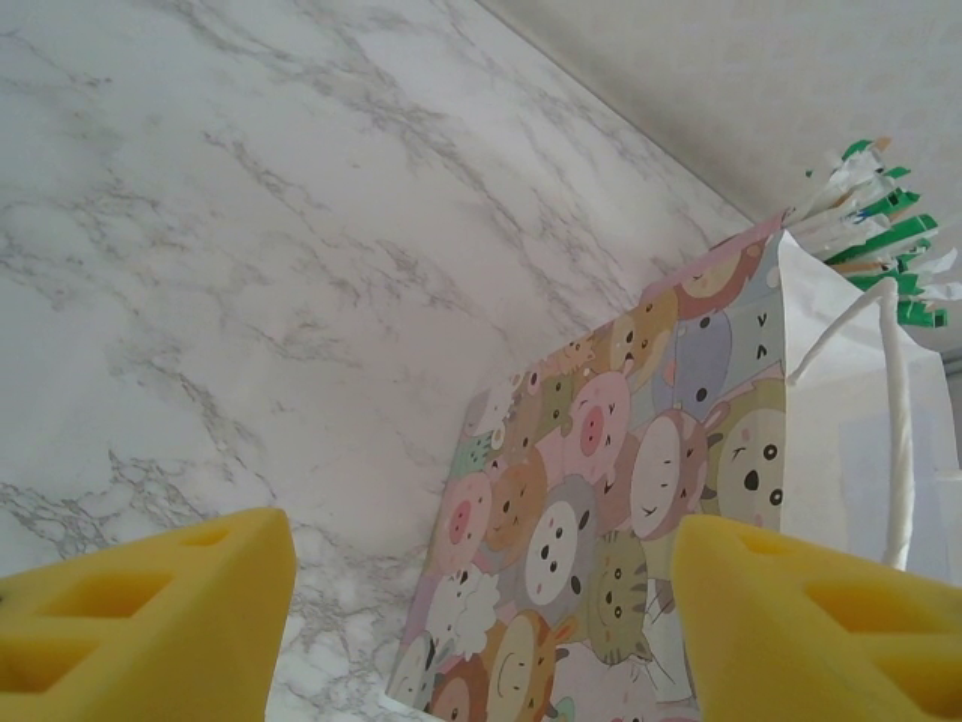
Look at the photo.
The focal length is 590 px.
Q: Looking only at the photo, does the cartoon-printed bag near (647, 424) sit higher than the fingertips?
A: Yes.
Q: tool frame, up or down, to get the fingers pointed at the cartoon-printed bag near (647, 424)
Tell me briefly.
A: Go down.
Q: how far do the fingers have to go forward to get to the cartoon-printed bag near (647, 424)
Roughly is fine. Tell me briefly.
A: Looks like 15 centimetres.
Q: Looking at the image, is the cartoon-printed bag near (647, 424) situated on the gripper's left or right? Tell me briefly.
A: Right for the cartoon-printed bag near (647, 424).
